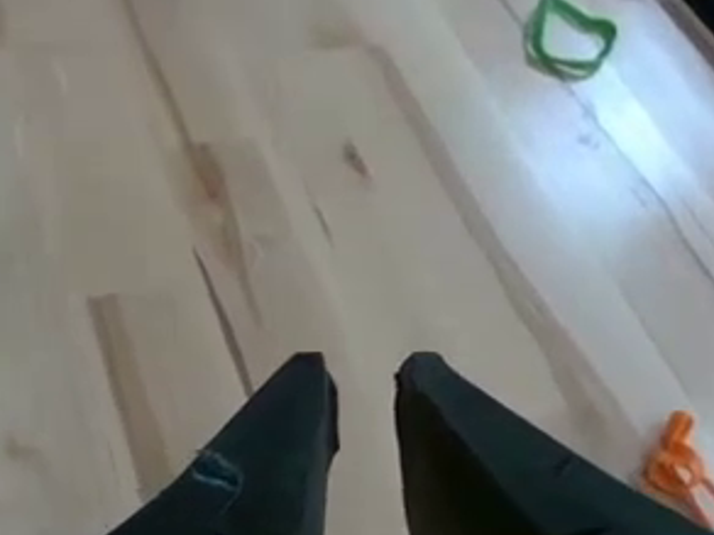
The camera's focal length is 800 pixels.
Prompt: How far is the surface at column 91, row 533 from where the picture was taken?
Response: Close to 23 cm.

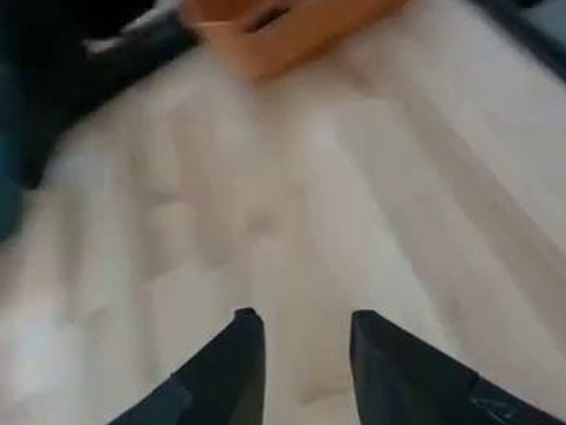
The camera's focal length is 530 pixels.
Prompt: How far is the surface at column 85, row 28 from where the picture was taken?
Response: Close to 21 cm.

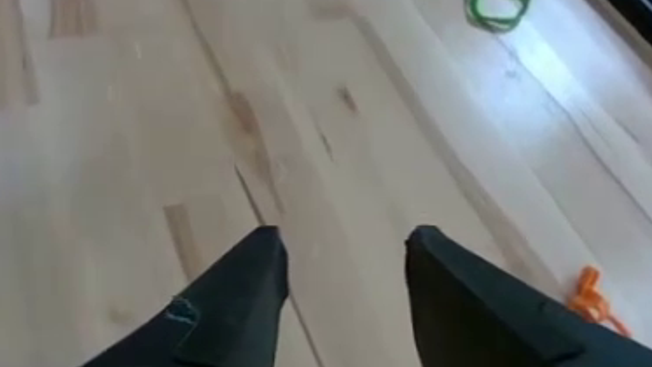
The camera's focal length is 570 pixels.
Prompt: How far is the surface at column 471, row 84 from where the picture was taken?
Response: Close to 39 cm.

